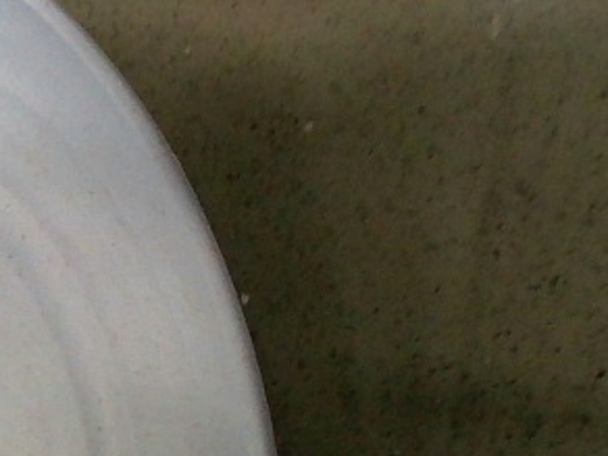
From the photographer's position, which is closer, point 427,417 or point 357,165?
point 427,417

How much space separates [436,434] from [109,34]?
193 mm

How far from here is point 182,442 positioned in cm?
11.5

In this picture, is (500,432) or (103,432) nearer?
(103,432)

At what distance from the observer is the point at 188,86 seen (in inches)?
11.75

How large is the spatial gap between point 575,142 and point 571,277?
46mm

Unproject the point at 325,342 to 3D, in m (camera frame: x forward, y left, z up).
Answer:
(0.241, -0.006, -0.033)

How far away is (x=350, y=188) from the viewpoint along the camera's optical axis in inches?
10.51

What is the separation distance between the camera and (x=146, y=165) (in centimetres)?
11.0

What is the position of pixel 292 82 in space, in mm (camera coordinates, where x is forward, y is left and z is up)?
(292, 5, 49)

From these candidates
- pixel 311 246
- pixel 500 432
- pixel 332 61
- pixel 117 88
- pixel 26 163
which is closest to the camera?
pixel 117 88

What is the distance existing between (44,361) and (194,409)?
0.095ft

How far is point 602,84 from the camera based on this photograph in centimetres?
27.2

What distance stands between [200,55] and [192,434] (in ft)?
0.696

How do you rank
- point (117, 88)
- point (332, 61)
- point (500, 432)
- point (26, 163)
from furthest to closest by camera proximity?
point (332, 61) > point (500, 432) > point (26, 163) > point (117, 88)

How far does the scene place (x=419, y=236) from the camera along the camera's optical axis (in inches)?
10.02

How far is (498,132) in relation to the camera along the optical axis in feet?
0.884

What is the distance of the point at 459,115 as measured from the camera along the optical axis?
27.5 cm

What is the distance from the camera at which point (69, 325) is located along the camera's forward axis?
4.99 inches

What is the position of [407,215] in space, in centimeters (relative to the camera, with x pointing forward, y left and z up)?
(25.9, -3.0, 0.3)

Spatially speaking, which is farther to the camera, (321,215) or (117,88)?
(321,215)

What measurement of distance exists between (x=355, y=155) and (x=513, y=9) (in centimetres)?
7.3

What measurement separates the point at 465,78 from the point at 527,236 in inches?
2.40
